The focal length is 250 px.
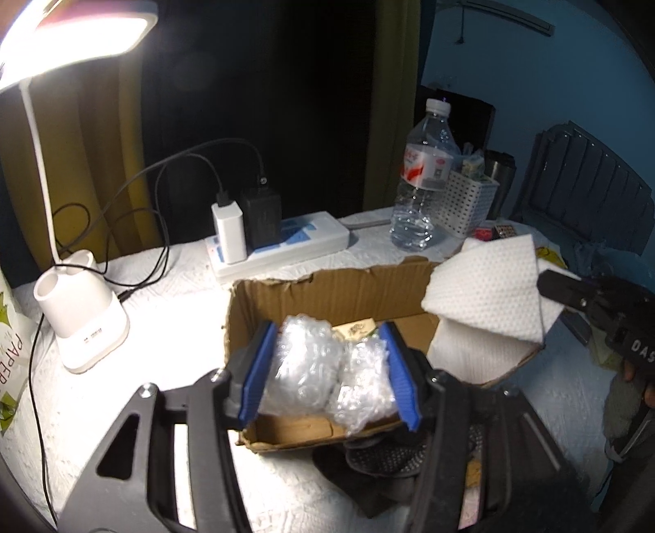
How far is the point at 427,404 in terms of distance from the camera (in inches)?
2.62

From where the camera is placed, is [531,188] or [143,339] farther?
[531,188]

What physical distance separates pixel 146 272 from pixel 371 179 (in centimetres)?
85.9

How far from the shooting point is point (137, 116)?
26.8 cm

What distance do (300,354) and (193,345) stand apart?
0.510 feet

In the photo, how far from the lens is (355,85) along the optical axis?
29.80 inches

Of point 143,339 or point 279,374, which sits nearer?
point 279,374

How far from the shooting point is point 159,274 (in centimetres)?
26.6

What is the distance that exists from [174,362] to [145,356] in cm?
3.4

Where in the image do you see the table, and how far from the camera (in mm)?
(175,267), 282 mm

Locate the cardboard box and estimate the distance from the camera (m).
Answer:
[262, 304], 0.203 m

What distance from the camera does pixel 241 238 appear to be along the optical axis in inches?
10.24

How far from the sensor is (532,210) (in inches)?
58.68

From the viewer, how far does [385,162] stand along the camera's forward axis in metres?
0.904

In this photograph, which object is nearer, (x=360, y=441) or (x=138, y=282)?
(x=360, y=441)

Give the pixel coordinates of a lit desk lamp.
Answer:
(77,324)

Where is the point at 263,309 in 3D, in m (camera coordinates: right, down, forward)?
(-0.053, 0.038, 0.207)

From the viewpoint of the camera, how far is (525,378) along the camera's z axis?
7.65 inches

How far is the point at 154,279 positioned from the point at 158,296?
0.108 ft

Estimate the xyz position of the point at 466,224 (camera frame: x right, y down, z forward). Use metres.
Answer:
(0.253, -0.072, 0.398)
